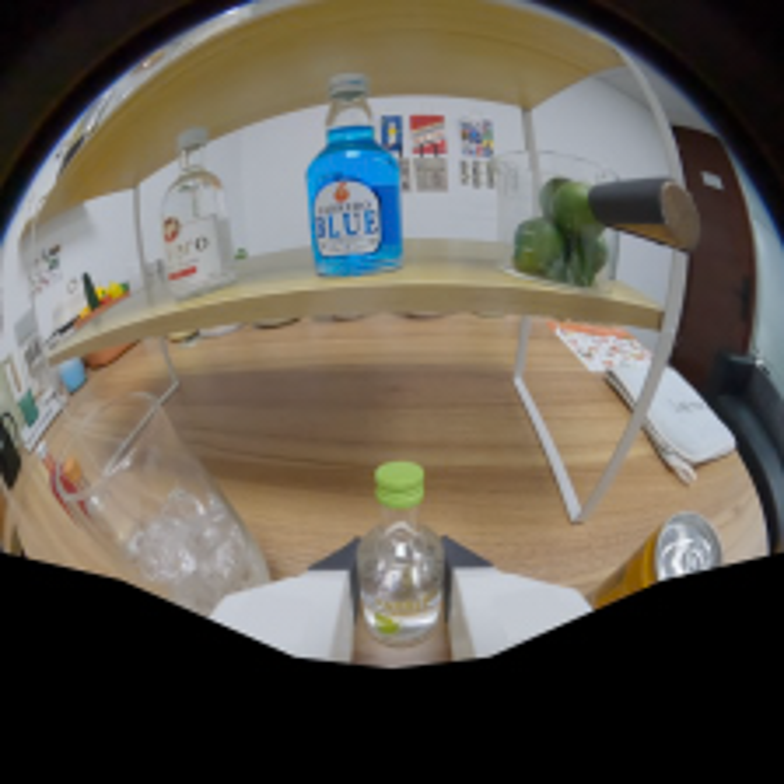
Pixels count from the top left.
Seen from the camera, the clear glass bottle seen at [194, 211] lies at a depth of four inches.
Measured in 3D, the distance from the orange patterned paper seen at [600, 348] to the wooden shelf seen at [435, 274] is eighteen inches.
